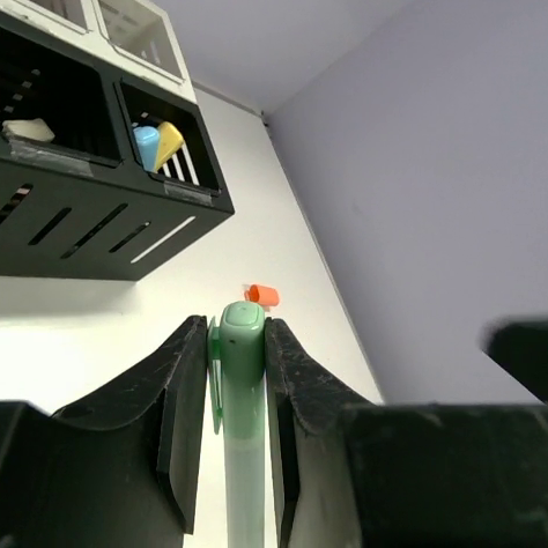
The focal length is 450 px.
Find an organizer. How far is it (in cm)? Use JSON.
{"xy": [69, 207], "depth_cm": 26.7}
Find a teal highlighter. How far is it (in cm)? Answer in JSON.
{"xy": [236, 339], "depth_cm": 13.4}
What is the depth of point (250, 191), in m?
0.665
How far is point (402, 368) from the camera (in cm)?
73.6
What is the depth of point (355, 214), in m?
0.780
